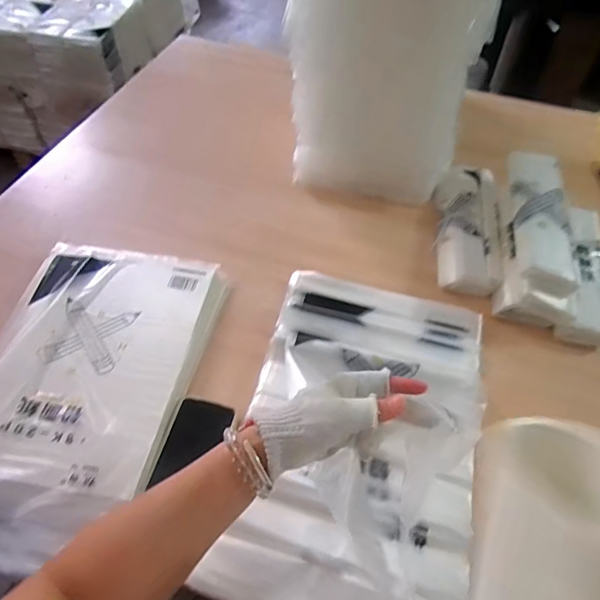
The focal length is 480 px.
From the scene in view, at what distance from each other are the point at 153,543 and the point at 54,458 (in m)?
0.31

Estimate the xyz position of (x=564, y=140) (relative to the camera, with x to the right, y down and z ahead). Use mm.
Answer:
(601, -363, 1089)

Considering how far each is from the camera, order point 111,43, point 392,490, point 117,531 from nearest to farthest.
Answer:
1. point 117,531
2. point 392,490
3. point 111,43

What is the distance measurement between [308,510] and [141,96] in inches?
43.03

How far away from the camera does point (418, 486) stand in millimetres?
549

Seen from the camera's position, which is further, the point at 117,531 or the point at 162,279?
the point at 162,279

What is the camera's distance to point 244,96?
143.7 centimetres

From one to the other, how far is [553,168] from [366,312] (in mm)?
422

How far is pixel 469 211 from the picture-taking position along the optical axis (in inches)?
34.18

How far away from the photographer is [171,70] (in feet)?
4.26

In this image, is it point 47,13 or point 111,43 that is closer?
point 111,43

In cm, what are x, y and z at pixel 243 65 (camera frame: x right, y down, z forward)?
(-17.1, -71.5, 145.9)

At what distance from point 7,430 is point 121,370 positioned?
0.15 meters

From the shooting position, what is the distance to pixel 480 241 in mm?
820

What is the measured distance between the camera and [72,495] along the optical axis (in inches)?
22.05

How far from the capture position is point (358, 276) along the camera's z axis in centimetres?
86.3

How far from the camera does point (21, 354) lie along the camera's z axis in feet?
2.17

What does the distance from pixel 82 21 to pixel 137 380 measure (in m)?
1.69

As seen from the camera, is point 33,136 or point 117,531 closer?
point 117,531

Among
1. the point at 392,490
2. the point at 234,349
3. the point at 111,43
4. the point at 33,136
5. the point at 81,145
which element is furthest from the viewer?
the point at 33,136

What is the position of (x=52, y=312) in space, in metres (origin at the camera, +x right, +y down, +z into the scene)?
(-0.368, 0.018, 0.711)

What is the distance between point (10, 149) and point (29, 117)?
13.94 inches

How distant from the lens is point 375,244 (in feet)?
2.95
